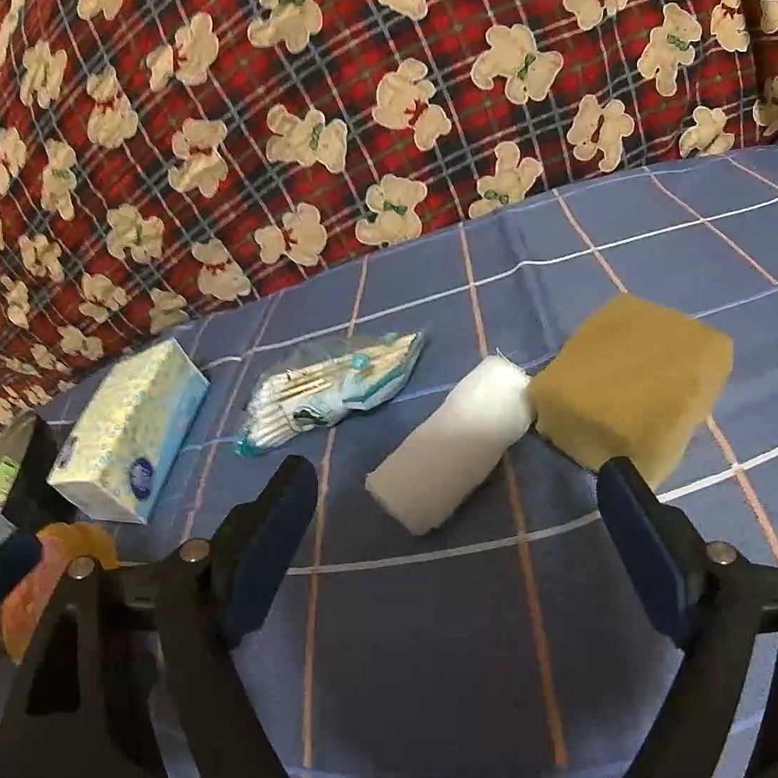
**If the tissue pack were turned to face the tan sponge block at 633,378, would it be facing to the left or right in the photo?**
right

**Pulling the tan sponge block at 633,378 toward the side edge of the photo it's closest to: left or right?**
right

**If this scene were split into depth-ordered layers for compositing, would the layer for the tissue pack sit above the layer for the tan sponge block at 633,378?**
no

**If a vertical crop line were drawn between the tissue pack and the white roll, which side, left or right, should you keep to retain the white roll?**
right

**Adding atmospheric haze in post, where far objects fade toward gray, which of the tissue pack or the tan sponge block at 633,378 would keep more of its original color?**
the tan sponge block

